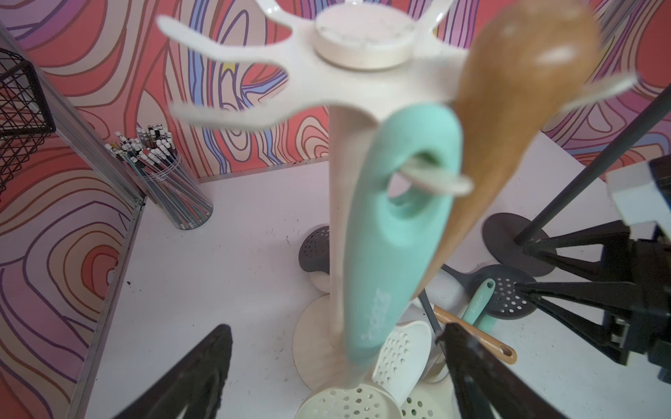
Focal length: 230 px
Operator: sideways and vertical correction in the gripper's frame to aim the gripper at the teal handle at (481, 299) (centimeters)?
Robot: 23.5 centimeters right and 21.2 centimeters down
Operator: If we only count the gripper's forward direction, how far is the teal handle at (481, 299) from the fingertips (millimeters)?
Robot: 215 millimeters
